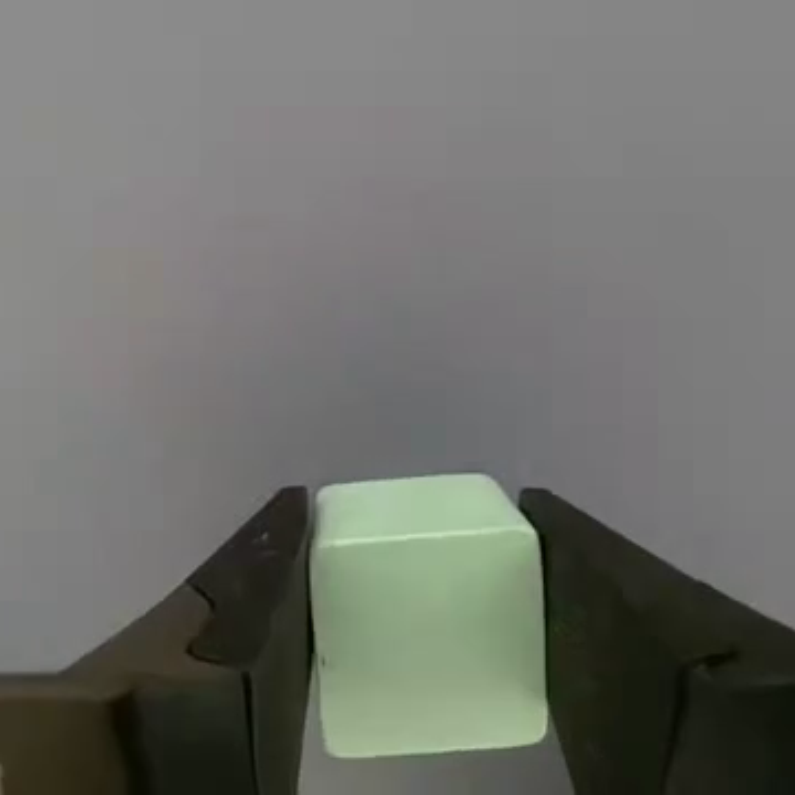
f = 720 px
Determine whether the pale teal block is narrower than 40 mm. Write 1 for yes and 0 for no.
1

What's the distance to the pale teal block from the camera position? Tell me briefly.
Roughly 87 mm from the viewpoint.

